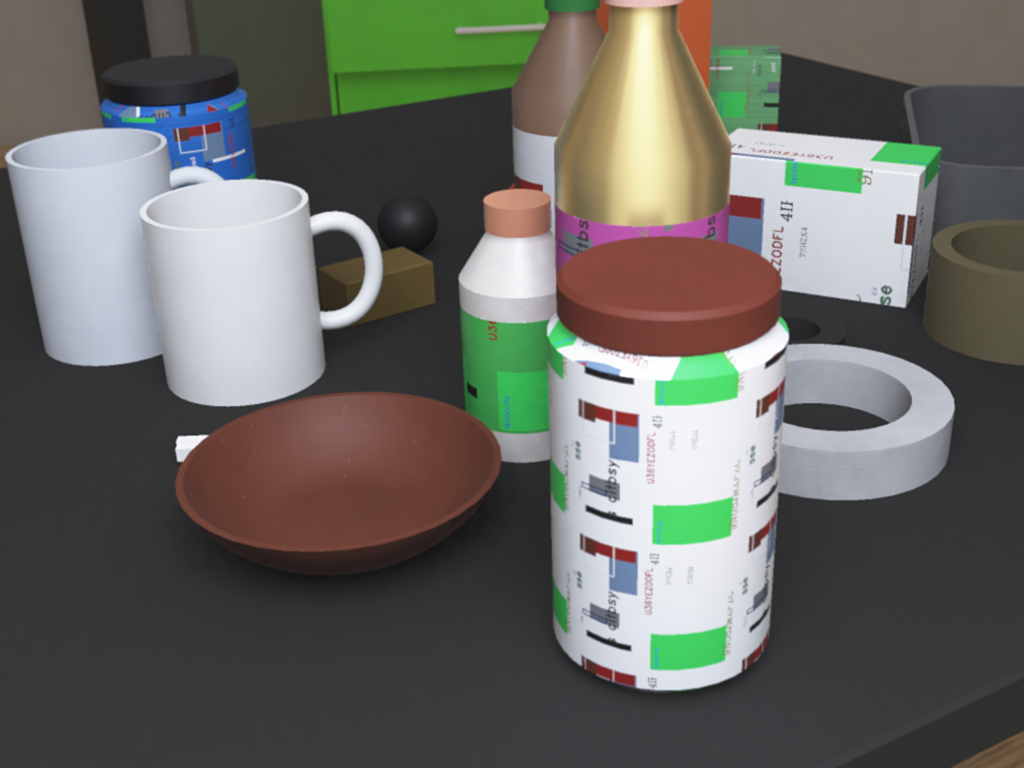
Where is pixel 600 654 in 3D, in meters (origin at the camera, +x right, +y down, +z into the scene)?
(0.030, 0.093, 0.445)

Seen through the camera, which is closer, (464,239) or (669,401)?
(669,401)

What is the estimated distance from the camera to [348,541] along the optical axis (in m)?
0.54

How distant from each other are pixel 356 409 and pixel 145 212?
16.0 centimetres

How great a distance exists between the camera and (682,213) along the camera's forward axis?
488 mm

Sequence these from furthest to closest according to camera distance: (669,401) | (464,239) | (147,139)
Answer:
(464,239)
(147,139)
(669,401)

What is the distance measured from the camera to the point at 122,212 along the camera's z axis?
0.68 meters

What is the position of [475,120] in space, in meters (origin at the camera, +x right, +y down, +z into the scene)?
(-0.033, -0.240, 1.178)

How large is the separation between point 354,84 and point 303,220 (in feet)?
6.32

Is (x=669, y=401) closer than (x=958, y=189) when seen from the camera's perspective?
Yes

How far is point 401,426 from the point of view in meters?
0.59

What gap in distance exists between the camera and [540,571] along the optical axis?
1.703 feet

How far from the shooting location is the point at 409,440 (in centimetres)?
58.8

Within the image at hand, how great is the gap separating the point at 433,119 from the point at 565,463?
81.1cm

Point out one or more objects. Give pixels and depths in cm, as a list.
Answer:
- box (835, 212): 74.6 cm

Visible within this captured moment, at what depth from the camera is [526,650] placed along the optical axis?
0.47 meters

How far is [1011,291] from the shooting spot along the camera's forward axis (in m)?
0.66

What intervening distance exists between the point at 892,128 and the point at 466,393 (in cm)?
64.9
